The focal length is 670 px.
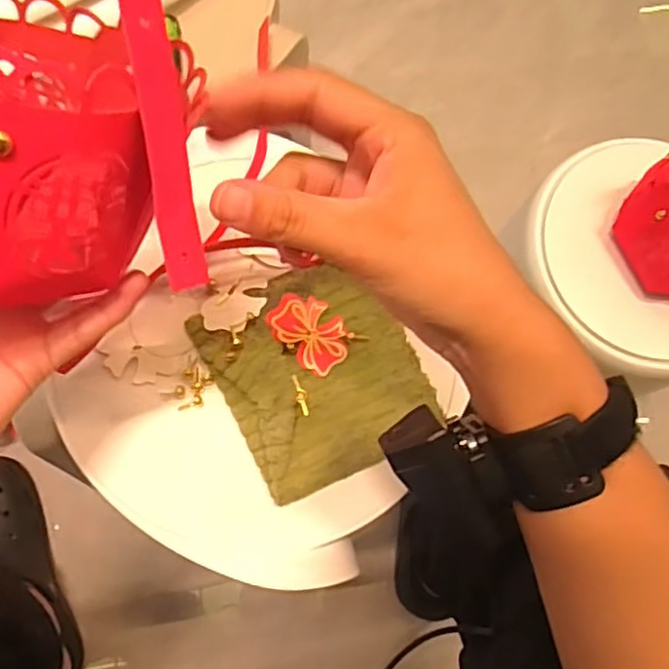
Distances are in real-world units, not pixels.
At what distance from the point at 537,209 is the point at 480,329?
1.277ft

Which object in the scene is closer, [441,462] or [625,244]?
[441,462]

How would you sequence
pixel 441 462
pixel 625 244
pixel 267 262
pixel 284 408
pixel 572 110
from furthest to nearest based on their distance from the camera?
1. pixel 572 110
2. pixel 625 244
3. pixel 267 262
4. pixel 284 408
5. pixel 441 462

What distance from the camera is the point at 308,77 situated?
0.252 metres

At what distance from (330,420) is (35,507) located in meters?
0.519

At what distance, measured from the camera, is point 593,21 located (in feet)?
3.489

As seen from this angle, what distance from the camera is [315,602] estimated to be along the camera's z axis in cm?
79.0

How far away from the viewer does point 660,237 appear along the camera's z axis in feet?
1.810

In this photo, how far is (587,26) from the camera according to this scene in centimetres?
106.2

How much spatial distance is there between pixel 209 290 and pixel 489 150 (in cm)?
65.7

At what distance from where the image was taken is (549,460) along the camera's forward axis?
0.864 ft

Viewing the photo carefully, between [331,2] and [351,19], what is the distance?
42 millimetres

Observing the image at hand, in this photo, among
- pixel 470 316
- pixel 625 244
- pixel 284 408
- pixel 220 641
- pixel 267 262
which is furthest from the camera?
pixel 220 641

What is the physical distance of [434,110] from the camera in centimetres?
98.1

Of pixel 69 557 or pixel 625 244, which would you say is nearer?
pixel 625 244

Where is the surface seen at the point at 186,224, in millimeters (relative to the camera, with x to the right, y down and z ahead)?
(-51, -37, 232)

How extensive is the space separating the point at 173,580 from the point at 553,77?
0.875 m

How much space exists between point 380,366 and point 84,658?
56.2 centimetres

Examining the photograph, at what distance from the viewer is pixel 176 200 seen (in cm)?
22.8

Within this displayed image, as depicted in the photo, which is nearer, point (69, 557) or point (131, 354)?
point (131, 354)

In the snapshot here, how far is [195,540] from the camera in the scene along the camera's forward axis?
0.378m

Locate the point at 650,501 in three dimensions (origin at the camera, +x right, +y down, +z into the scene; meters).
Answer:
(0.127, 0.068, 0.267)

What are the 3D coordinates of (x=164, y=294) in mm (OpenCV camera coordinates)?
(-103, -23, 406)
